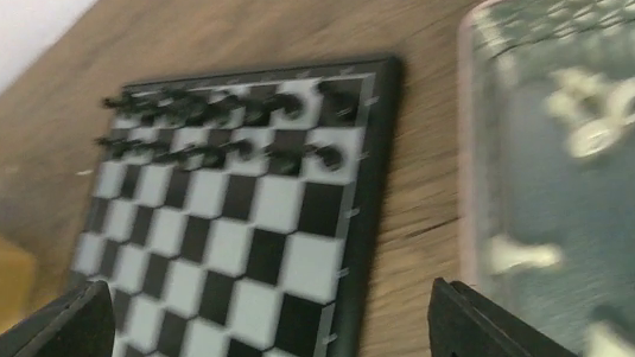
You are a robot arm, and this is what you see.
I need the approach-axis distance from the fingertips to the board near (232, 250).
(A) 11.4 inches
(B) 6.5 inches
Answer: B
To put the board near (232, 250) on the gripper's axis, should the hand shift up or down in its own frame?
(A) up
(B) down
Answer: B
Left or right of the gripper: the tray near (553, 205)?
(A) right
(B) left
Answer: A
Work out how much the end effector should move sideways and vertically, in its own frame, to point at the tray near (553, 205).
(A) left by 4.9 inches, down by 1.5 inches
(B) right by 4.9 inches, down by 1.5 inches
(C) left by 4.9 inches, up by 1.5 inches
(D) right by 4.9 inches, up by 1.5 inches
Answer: B
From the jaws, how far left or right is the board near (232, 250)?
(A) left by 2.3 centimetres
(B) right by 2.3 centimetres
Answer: A
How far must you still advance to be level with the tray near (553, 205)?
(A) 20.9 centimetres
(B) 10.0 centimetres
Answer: B
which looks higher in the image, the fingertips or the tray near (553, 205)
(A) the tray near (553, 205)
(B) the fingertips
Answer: A
